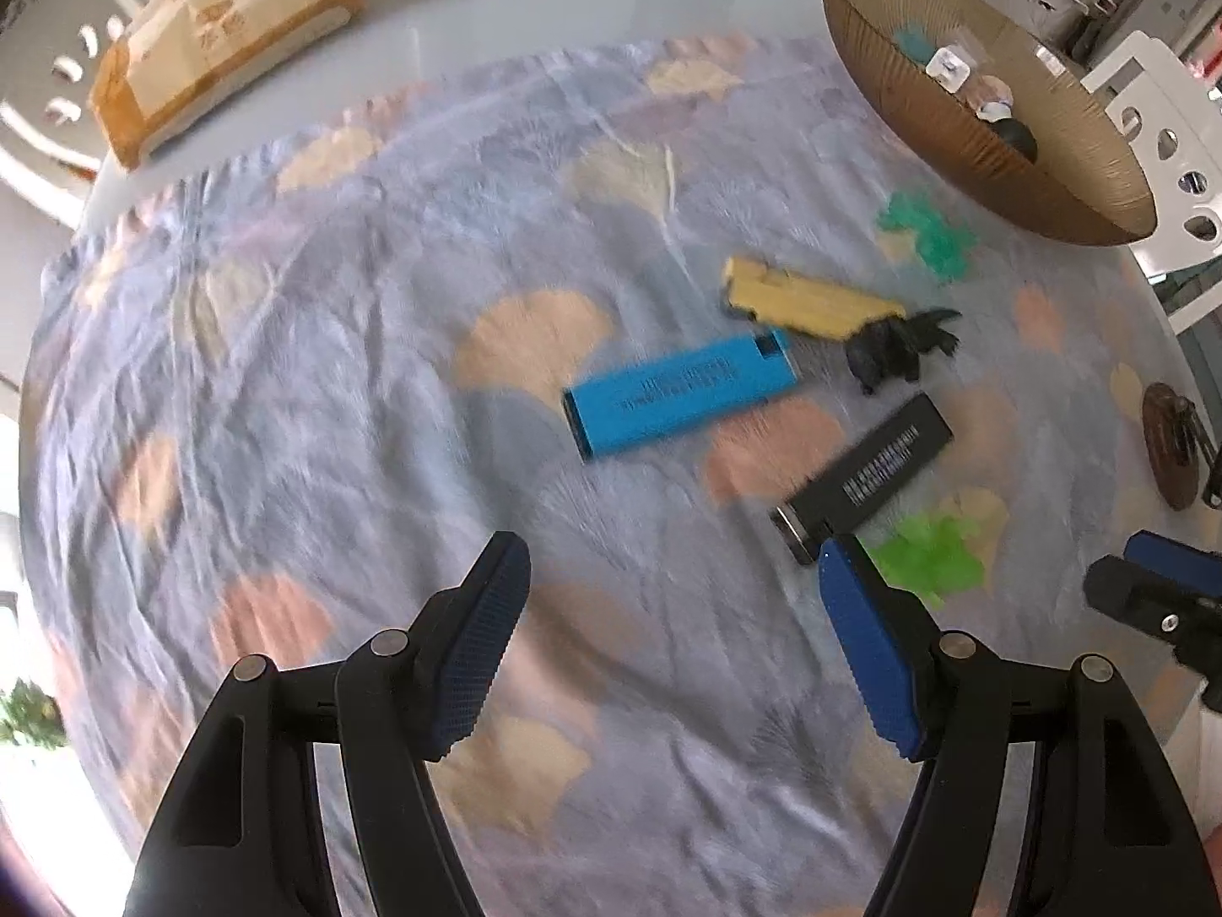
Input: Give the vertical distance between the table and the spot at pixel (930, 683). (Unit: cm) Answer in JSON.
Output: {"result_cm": 9.5}
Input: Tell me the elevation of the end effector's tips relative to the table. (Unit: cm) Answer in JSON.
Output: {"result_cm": 2.9}
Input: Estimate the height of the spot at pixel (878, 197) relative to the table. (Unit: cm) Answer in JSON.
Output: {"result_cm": 0.0}
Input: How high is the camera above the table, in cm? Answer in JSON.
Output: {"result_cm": 16.1}
